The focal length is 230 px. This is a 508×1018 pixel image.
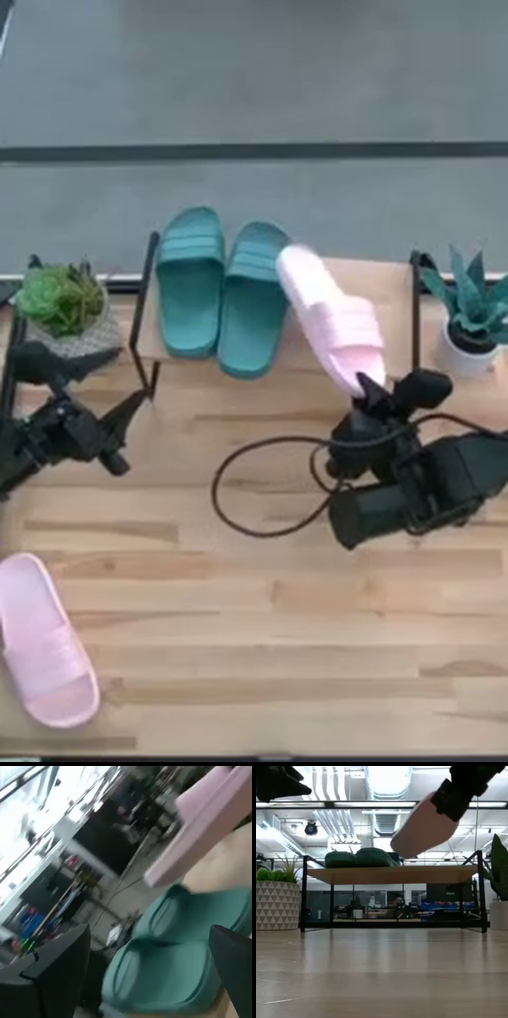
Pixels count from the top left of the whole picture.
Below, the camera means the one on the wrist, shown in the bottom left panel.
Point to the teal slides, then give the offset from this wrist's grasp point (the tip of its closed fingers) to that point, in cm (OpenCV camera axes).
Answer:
[184,941], offset (6.8, 4.8, 20.1)

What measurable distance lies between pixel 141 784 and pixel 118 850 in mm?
1383

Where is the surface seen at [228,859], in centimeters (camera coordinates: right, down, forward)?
(18.9, -6.0, 41.4)

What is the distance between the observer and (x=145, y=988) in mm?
308

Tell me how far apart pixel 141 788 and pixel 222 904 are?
4.631m

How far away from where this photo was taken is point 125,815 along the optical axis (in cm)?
460.0

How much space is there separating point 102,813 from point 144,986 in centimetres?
465.8

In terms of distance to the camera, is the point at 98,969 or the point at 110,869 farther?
the point at 110,869

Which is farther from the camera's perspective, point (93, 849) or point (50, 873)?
point (93, 849)

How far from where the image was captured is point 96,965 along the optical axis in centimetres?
252.4

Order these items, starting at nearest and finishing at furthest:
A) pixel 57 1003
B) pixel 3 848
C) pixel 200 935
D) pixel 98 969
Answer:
pixel 57 1003
pixel 200 935
pixel 98 969
pixel 3 848

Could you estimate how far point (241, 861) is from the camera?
1.236ft

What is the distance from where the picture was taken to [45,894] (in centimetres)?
304.0

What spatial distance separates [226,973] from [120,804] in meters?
4.815

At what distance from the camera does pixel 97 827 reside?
469.3cm

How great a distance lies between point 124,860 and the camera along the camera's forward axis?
15.558 feet

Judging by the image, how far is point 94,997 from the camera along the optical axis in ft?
7.810

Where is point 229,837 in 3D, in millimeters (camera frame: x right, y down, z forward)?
(216, -114, 466)
